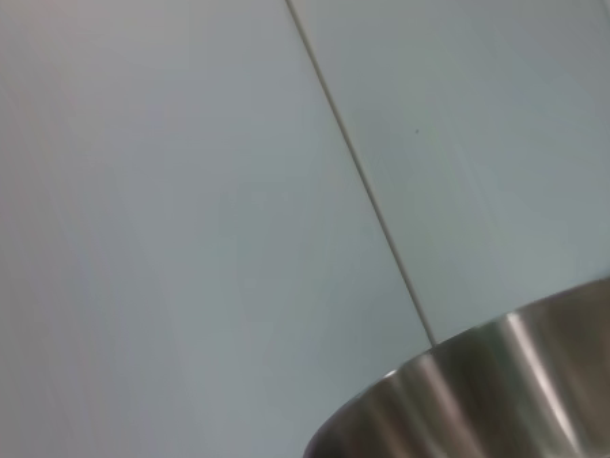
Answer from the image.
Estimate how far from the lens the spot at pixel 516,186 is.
800mm.
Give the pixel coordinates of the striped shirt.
No striped shirt in view.
